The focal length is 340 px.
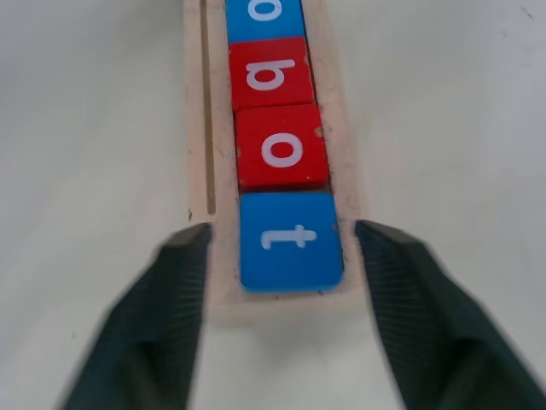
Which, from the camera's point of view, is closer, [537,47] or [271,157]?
[271,157]

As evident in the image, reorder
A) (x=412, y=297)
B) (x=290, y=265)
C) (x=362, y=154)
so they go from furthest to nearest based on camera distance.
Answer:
1. (x=362, y=154)
2. (x=290, y=265)
3. (x=412, y=297)

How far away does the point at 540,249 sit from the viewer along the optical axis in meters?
0.125

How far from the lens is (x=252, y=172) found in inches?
4.28

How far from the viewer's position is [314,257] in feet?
0.319

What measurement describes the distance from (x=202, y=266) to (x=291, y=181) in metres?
0.038

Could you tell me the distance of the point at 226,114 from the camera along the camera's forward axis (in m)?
0.126

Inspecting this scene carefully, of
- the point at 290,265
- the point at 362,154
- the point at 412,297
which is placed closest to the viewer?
the point at 412,297

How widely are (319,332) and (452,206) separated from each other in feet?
0.233

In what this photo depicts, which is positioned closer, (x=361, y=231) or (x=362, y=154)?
(x=361, y=231)

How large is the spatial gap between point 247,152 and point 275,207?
2.1cm

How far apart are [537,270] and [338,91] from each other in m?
0.100

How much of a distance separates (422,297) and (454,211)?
7.8 centimetres

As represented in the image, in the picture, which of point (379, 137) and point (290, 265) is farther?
point (379, 137)

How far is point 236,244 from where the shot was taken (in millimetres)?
110

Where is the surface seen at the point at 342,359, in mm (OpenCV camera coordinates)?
(26, 53, 116)

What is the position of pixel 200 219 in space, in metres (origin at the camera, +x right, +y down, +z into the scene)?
(-0.023, 0.005, 0.115)

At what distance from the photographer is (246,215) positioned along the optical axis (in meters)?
0.104

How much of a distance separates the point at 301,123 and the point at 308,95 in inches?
0.47

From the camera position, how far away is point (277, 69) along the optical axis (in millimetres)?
122

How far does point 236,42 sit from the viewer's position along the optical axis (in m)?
0.129

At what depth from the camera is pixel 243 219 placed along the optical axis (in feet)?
0.342

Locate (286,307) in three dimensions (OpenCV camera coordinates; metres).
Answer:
(0.007, 0.036, 0.120)
